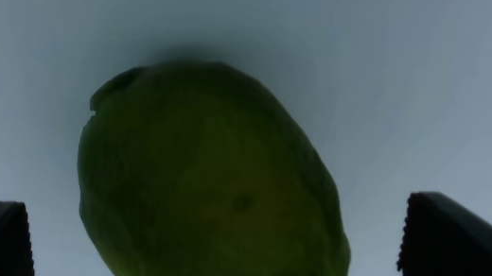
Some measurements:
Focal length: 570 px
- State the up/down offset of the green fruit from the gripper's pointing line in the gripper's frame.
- 0.7 cm up
